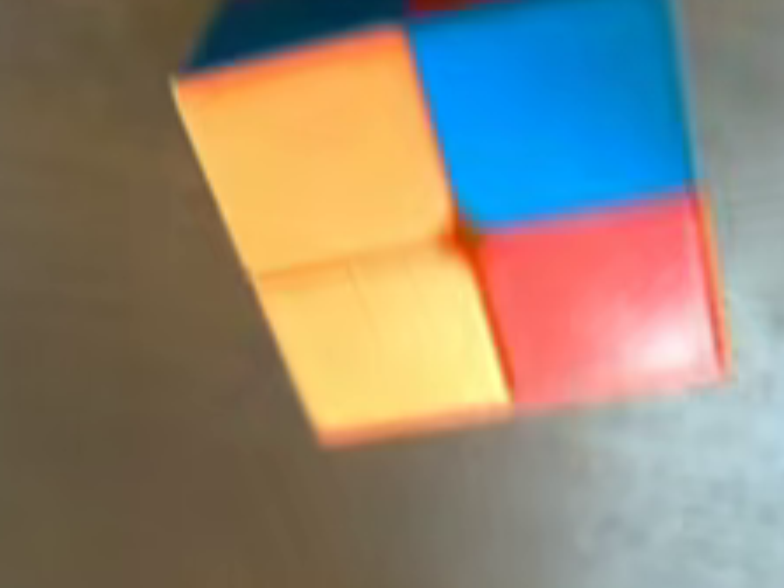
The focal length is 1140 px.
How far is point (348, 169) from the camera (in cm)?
11.7
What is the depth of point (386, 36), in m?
0.109
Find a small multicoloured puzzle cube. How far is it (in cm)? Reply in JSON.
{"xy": [428, 89], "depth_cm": 11.1}
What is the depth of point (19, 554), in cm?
23.4
